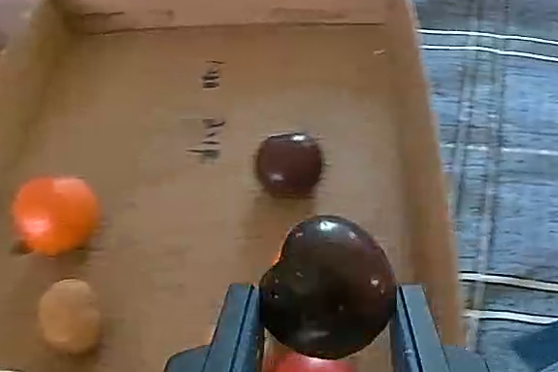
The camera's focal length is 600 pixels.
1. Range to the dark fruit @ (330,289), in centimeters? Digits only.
10.9
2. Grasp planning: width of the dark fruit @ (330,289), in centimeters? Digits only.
2.5
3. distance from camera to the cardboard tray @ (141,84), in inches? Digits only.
11.9
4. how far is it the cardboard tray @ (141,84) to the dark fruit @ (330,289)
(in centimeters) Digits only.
22.5
